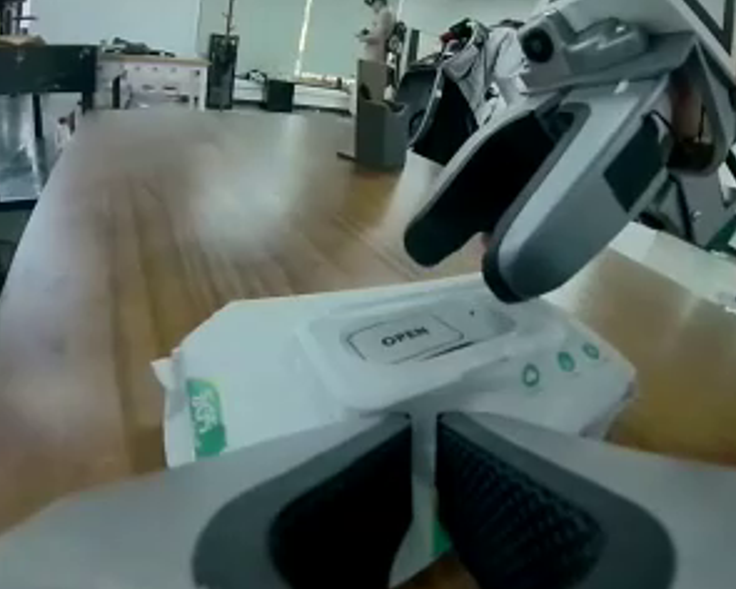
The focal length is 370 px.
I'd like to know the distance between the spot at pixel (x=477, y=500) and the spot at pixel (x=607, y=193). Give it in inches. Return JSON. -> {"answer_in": 3.8}
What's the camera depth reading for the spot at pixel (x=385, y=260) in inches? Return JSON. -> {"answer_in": 12.4}
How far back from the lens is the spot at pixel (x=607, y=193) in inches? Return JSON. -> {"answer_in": 3.9}
